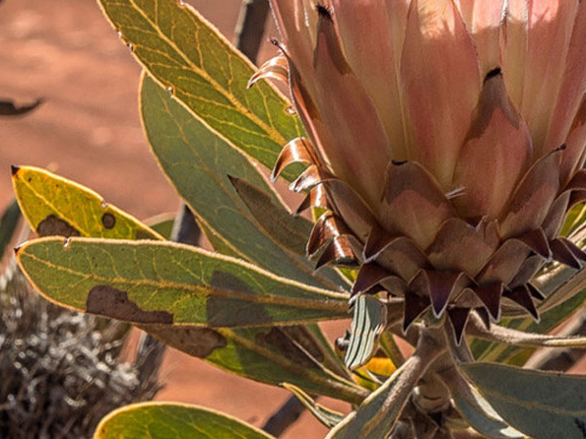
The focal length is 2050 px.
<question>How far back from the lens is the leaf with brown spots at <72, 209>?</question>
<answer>399 millimeters</answer>
